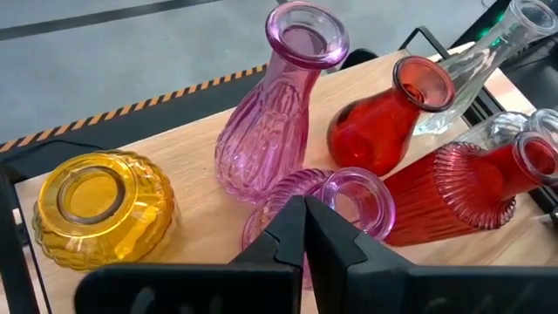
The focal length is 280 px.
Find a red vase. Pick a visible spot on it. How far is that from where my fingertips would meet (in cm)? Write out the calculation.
Where the fingertips would meet: pixel (306, 208), depth: about 11.0 cm
Red vase: pixel (454, 190), depth: about 16.5 cm
Forward = object depth - fingertip depth = 16.5 - 11.0 = 5.5 cm
Right of the fingertips: about 9.2 cm
Down from the fingertips: about -0.1 cm
Distance = sqrt(forward^2 + right^2 + down^2) = sqrt(5.5^2 + 9.2^2 + (-0.1)^2) = 10.7 cm
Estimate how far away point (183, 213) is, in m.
0.208
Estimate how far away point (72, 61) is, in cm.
133.4
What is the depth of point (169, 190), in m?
0.150
